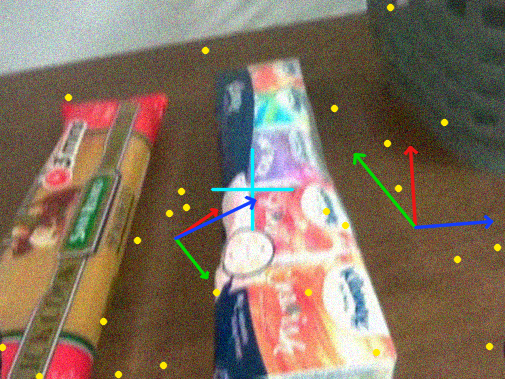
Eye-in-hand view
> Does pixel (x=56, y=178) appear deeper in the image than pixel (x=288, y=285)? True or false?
True.
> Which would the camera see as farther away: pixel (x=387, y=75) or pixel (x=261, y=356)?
Pixel (x=387, y=75).
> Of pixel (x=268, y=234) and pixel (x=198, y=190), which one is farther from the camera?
Pixel (x=198, y=190).
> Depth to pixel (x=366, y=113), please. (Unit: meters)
About 0.398 metres.
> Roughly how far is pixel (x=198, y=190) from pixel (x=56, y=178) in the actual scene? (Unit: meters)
About 0.101 metres.
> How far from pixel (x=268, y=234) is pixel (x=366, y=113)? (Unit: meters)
About 0.217 metres.
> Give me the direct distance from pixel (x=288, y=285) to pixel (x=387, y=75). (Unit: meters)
About 0.288 metres.
